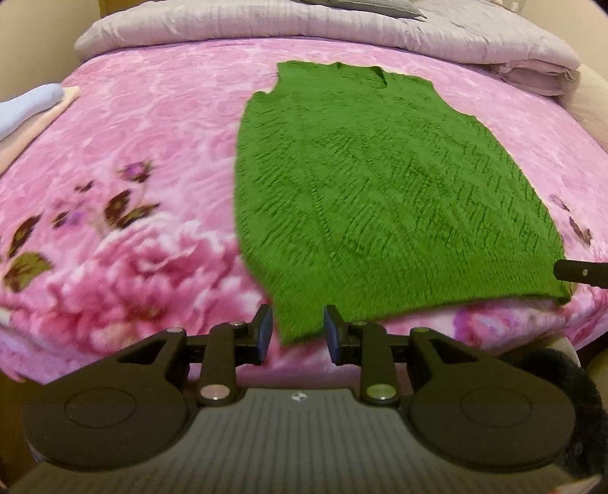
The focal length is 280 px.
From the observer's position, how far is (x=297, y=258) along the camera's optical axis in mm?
213

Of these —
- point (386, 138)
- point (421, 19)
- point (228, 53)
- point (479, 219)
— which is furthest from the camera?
point (421, 19)

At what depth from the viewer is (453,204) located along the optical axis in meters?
0.262

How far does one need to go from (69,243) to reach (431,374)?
0.289 m

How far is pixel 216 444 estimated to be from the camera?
4.5cm

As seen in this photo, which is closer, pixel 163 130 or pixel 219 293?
pixel 219 293

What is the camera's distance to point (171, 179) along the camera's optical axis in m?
0.272

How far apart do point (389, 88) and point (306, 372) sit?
48.3 centimetres

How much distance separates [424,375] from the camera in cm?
7.0

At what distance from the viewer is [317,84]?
424mm

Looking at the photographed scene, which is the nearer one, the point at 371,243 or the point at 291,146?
the point at 371,243

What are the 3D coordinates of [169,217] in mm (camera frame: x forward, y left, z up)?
(241, 116, 31)

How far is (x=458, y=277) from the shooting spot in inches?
8.47

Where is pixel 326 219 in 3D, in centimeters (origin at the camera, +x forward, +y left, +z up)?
(23.7, -2.3, 2.7)

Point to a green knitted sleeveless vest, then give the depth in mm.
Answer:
(380, 198), 259 mm

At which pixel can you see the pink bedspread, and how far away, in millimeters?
[133,171], 276 millimeters

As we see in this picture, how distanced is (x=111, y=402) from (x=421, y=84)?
25.65 inches

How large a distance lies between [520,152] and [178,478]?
60.6 centimetres

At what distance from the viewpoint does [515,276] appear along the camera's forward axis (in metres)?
0.221
